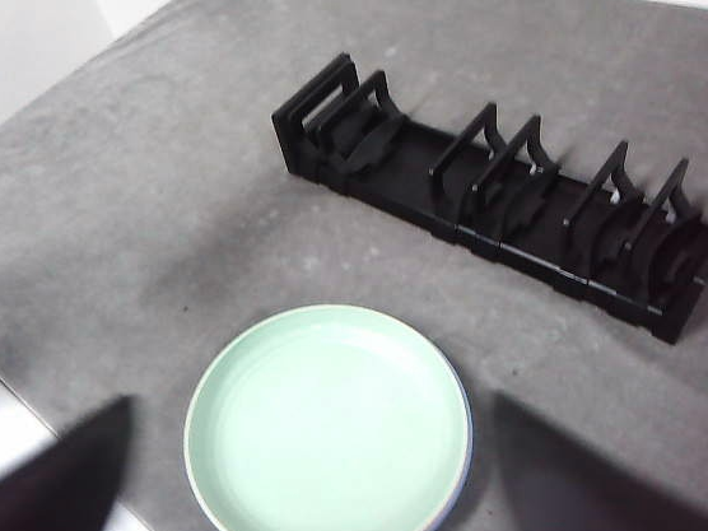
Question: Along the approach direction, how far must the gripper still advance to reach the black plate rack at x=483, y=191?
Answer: About 36.4 cm, forward only.

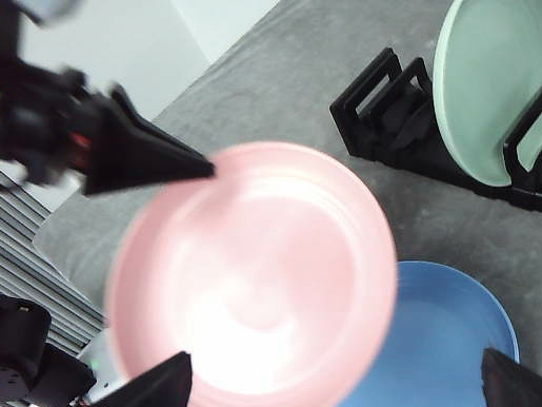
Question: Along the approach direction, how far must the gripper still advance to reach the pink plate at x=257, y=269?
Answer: About 21.5 cm, forward only.

